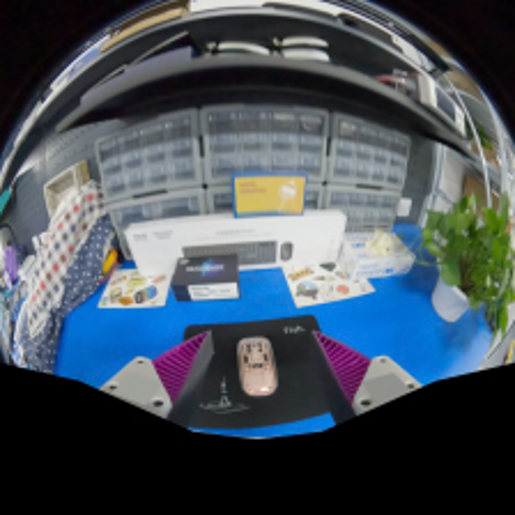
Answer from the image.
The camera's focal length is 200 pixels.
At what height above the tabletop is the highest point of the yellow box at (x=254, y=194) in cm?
23 cm
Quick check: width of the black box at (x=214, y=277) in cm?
9 cm
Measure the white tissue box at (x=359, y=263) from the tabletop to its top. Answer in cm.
7 cm
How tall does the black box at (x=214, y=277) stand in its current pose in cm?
6 cm
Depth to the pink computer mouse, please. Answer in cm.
27 cm
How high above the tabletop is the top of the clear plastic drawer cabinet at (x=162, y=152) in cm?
38 cm
